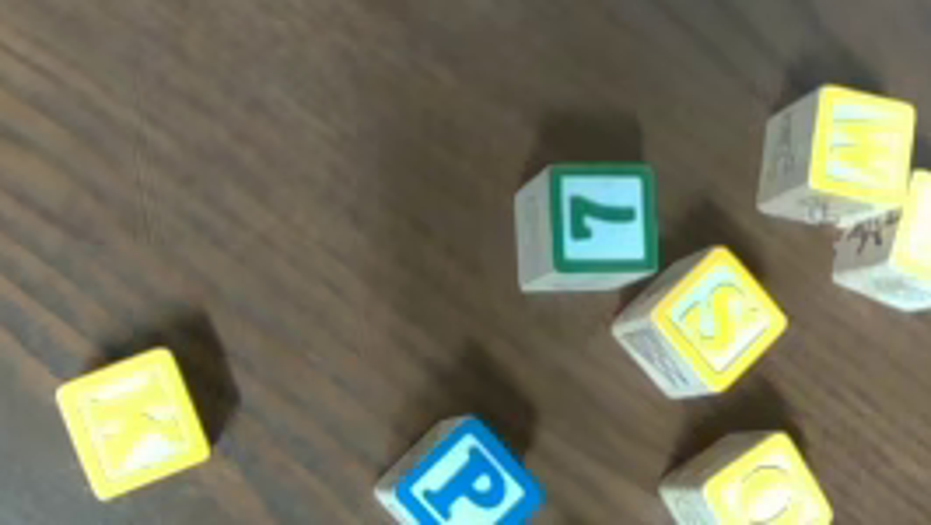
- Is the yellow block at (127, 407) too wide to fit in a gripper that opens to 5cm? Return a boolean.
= false
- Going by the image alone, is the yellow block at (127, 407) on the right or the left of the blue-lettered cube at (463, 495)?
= left
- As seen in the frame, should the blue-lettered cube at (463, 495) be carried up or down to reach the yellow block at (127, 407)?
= up
